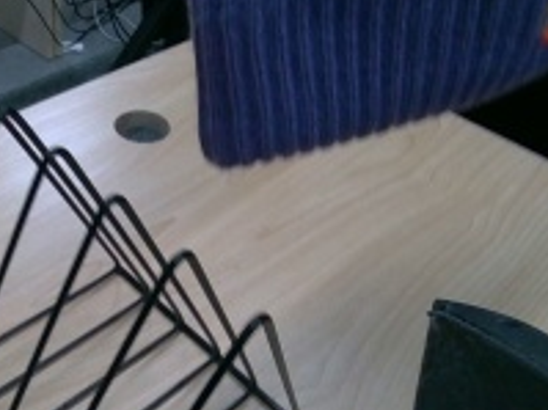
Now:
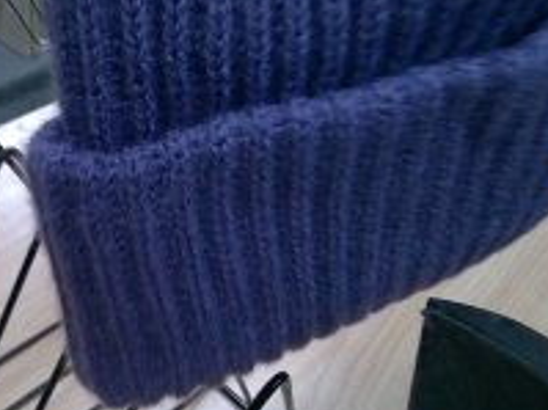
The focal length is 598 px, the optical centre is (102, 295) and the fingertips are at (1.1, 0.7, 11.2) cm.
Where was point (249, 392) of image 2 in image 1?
[253, 371]
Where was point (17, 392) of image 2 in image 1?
[5, 376]
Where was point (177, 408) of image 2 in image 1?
[179, 384]
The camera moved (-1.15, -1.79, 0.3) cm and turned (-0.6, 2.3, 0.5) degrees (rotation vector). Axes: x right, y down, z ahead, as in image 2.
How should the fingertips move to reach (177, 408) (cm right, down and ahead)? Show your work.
Match in image 1: (179, 384)
Lens distortion: small
With the camera's turn undone = (179, 384) rotated by (0.6, -2.3, -0.5) degrees = (155, 377)
Disparity in y = 377 - 408 = -31 px
Pixels from centre = 377 - 295 = 82 px
Depth = (focal length * move down - pixels from centre * move ahead) / disparity = (598 * (-1.79) - 82 * 0.3) / (-31) = (-1070.42 - 24.6) / (-31) = -1095.02 / (-31) = 35.3 cm
Right of the camera = (x - centre x) * depth / focal length = (177 - 102) * 35.3 / 598 = 4.4 cm
Down from the camera = (y - centre y) * depth / focal length = (408 - 295) * 35.3 / 598 = 6.7 cm
Offset = (right, down, depth) - fingertips = (4.4, 6.7, 35.3) - (1.1, 0.7, 11.2) = (3.3, 6.0, 24.1) cm
Between the fingers? no
